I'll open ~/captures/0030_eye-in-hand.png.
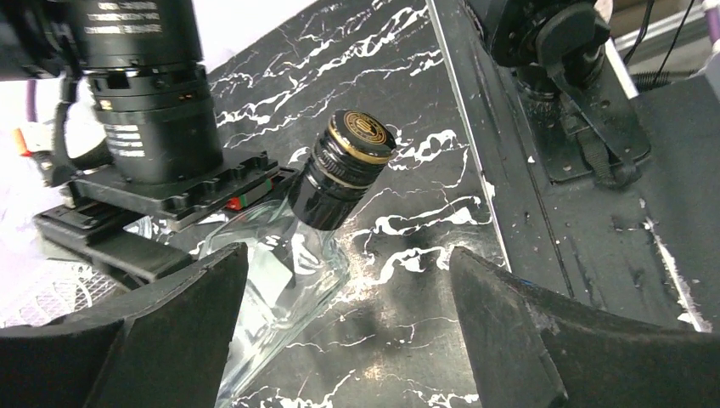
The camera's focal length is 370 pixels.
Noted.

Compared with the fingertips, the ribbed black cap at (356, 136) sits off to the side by 0.004 m right.
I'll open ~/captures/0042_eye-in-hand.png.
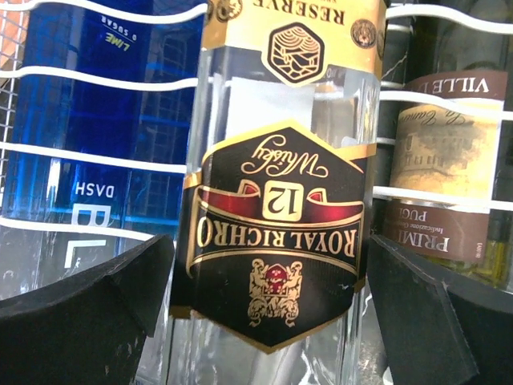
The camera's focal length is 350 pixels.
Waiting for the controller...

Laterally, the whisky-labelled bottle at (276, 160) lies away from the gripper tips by 0.003 m right.
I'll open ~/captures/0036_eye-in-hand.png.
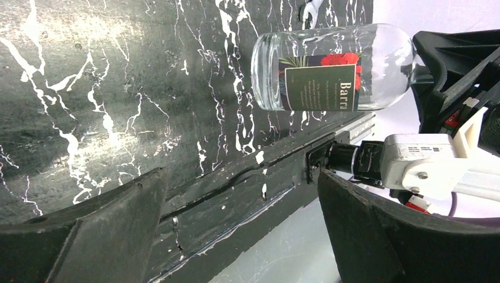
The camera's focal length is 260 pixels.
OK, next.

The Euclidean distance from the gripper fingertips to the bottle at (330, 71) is 0.149 m.
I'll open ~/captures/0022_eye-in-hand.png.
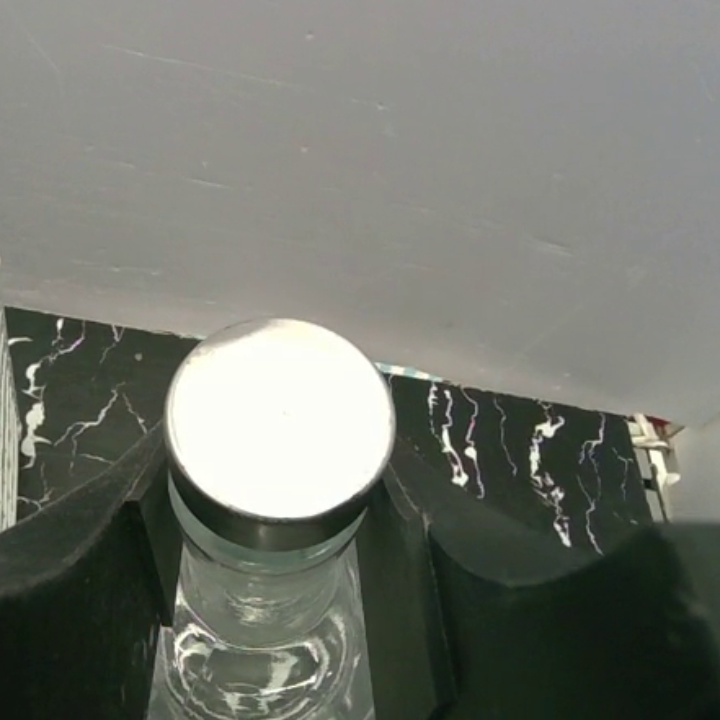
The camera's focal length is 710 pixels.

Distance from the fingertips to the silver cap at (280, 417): 0.039 m.
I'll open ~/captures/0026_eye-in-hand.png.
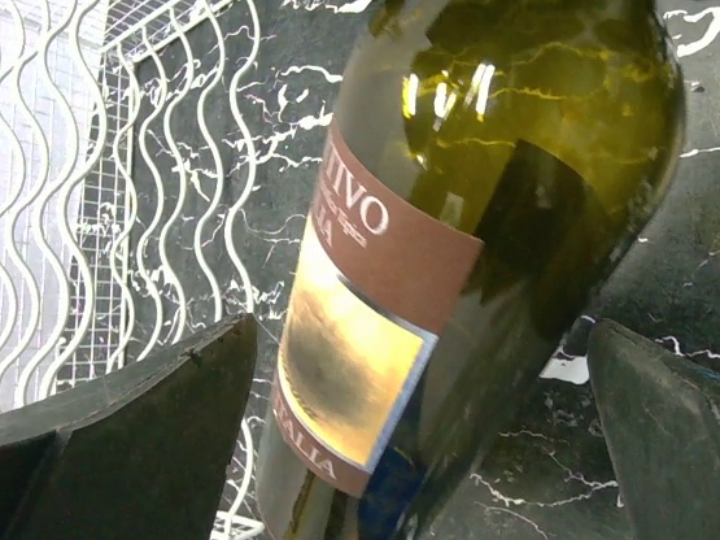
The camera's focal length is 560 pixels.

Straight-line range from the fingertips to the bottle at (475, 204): 0.059 m.
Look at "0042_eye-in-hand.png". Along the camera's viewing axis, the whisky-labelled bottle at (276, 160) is 0.110 m out.
